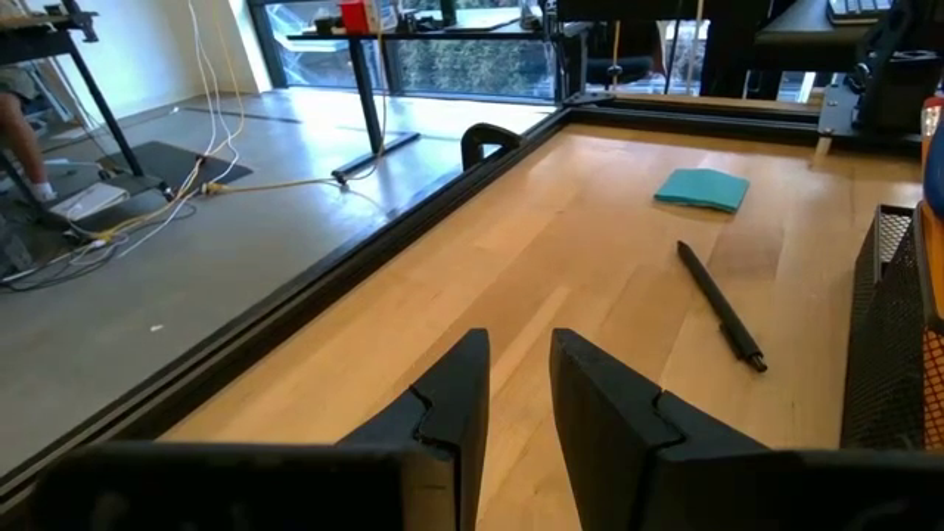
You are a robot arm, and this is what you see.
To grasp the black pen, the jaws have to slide right.
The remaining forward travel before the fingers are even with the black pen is 170 mm.
